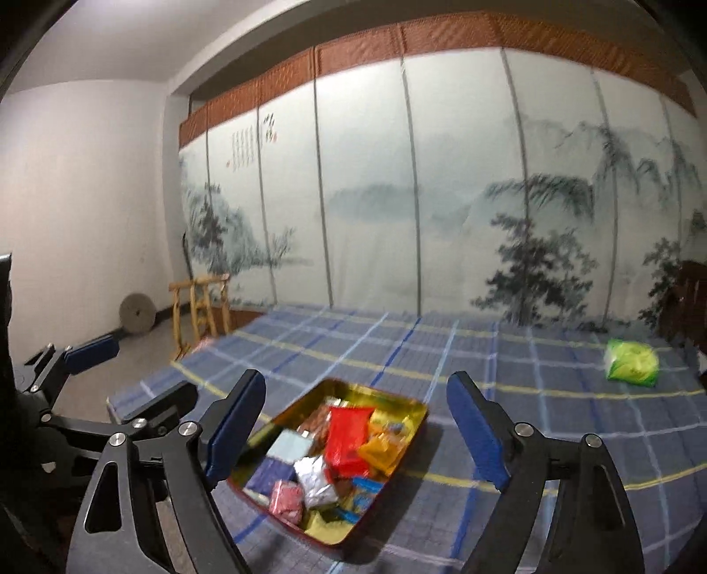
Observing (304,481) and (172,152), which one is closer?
(304,481)

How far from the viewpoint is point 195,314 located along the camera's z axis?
1376 mm

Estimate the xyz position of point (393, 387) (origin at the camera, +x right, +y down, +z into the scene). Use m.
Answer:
(0.070, 0.161, 0.475)

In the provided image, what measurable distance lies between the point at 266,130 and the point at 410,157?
893 millimetres

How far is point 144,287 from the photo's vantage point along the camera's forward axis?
7.948ft

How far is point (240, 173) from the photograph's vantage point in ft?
4.93

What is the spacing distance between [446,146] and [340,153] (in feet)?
1.69

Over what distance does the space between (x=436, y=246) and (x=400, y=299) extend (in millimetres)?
314

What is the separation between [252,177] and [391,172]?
0.88 meters

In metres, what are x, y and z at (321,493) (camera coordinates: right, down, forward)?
(-0.035, 0.207, 0.236)

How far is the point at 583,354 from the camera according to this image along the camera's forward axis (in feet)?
1.61

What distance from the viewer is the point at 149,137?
197.4 cm

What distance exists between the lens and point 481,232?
1048mm

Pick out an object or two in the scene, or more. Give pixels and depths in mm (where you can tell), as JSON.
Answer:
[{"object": "red packet", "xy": [349, 435], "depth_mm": 320}, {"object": "silver packet", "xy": [316, 481], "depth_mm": 251}, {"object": "green packet", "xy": [632, 362]}]

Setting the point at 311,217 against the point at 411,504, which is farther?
the point at 311,217

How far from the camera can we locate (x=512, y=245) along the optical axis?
1.00m

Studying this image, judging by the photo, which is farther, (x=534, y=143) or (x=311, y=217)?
(x=311, y=217)

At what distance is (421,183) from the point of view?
1.09 meters
